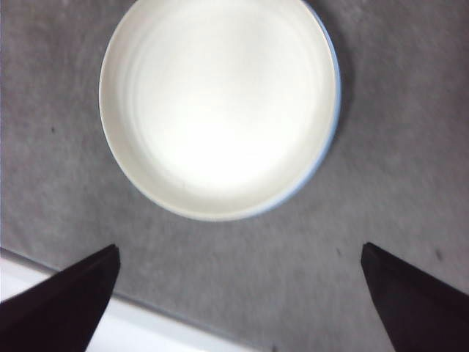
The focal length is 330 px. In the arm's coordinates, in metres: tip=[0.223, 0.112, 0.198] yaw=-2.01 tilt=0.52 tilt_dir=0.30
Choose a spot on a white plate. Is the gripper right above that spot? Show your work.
White plate: at (220, 89)
Going straight down, the gripper lands at: (313, 211)
Error right in the image: about -0.081 m
Error up in the image: about 0.108 m
Image right, in the arm's axes = (cos(yaw), sin(yaw)) = (cos(-2.01), sin(-2.01)) = (-0.425, -0.905)
Image up, in the arm's axes = (-sin(yaw), cos(yaw)) = (0.905, -0.425)
Move = error right * image right + error up * image up = -0.081 * (-0.425, -0.905) + 0.108 * (0.905, -0.425) = (0.132, 0.027) m
New position = tip + move = (0.223, 0.112) + (0.132, 0.027) = (0.355, 0.139) m
Distance to move = sqrt(0.132^2 + 0.027^2) = 0.135 m
Lined up (within 0.02 m)? 0.135 >= 0.02, so no
